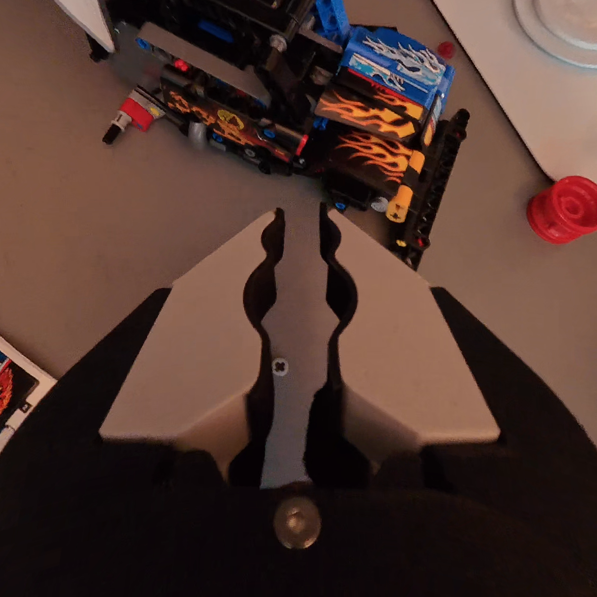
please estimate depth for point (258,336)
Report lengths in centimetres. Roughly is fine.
About 8cm

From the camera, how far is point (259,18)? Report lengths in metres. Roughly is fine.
About 0.11m

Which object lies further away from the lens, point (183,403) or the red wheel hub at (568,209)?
The red wheel hub at (568,209)

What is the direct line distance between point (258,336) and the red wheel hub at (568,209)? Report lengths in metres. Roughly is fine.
About 0.19m

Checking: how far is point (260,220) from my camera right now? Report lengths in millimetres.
About 119mm

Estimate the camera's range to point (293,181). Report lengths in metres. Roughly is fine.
About 0.20m

